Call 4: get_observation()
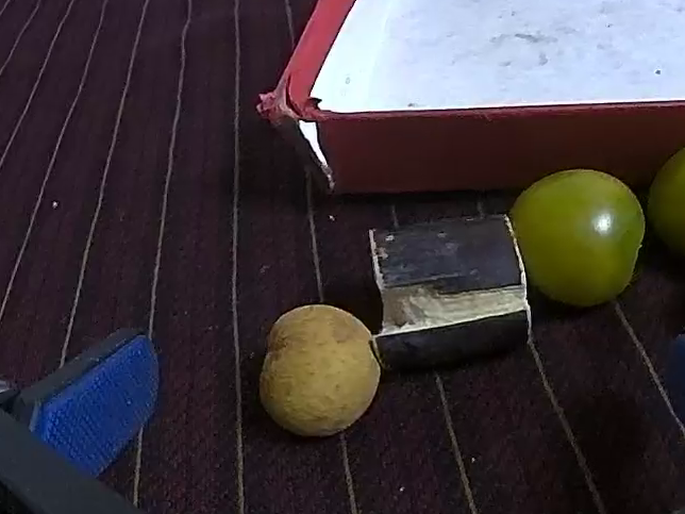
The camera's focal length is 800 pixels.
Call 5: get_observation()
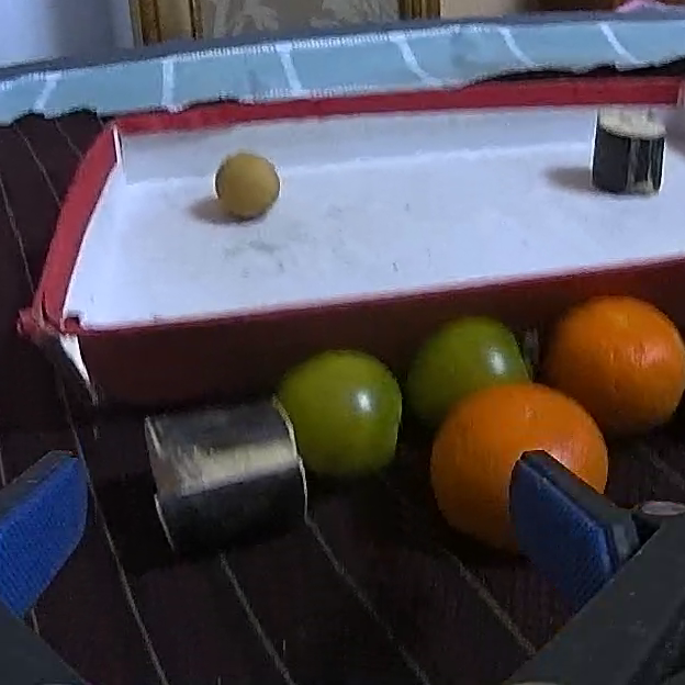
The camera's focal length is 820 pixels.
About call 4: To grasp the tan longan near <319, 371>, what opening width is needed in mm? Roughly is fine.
approx. 26 mm
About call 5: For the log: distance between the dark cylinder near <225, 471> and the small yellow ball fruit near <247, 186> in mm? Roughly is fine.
approx. 184 mm
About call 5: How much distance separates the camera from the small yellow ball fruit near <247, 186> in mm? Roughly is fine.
approx. 350 mm
